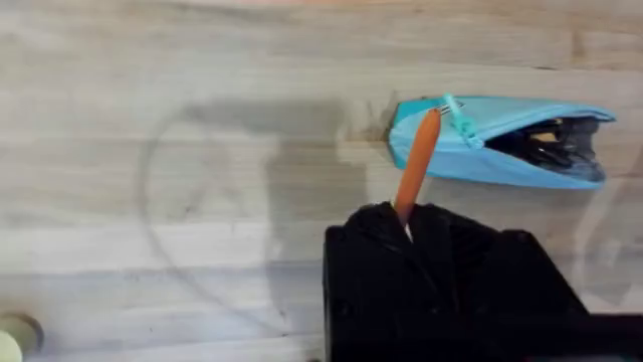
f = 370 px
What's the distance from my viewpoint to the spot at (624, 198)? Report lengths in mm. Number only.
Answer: 483
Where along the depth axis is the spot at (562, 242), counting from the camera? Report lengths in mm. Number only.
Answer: 478
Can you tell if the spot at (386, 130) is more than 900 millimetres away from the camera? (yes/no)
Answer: no
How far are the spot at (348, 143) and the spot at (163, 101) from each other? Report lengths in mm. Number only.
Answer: 205
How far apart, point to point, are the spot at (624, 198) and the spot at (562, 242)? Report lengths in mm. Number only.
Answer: 104
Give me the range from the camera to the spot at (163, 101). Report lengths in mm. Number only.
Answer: 386
